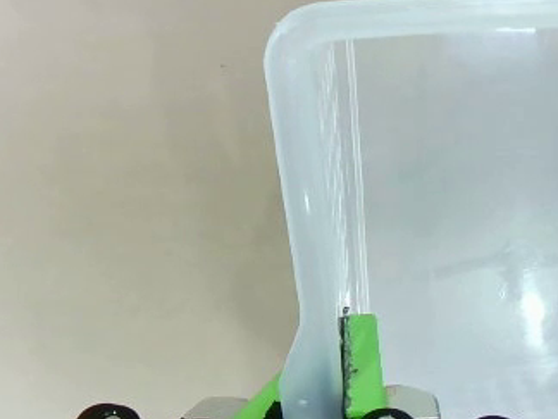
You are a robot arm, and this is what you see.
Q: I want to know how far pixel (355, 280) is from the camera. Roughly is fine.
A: 9 inches.
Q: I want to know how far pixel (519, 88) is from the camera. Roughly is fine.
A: 7 inches.
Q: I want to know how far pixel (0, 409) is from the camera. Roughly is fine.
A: 12 inches.
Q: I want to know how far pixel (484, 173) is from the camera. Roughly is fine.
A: 8 inches.
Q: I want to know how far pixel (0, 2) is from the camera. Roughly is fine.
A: 8 inches.
